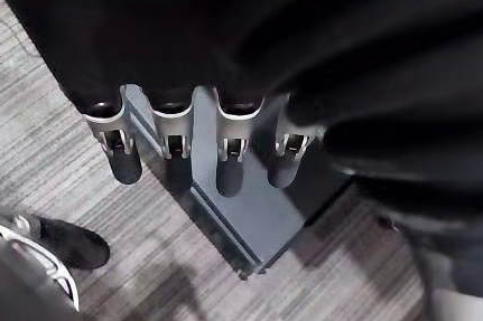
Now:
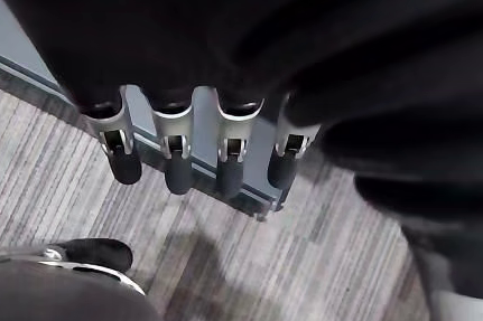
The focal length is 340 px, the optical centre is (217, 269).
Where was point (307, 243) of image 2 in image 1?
[277, 317]
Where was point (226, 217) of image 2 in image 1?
[212, 262]
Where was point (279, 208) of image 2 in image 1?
[262, 272]
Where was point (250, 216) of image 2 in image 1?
[234, 270]
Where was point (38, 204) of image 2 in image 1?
[42, 172]
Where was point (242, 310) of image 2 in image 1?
out of view
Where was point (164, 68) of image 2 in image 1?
on the gripper
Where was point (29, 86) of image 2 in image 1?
hidden
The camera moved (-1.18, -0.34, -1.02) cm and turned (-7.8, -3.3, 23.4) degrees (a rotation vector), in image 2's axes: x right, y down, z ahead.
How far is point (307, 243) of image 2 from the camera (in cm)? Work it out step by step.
Match in image 1: (277, 317)
Lens distortion: small
Corrected for the turn = (277, 317) rotated by (7.8, 3.3, -23.4) degrees = (302, 240)
Shift in x = 302 - 307 = -5 px, too small to triangulate
Estimated depth ≈ 64.0 cm
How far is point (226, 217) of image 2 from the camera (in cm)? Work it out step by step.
Match in image 1: (212, 262)
Lens distortion: small
Corrected for the turn = (212, 262) rotated by (7.8, 3.3, -23.4) degrees = (219, 215)
Shift in x = 219 - 226 = -7 px, too small to triangulate
Estimated depth ≈ 60.8 cm
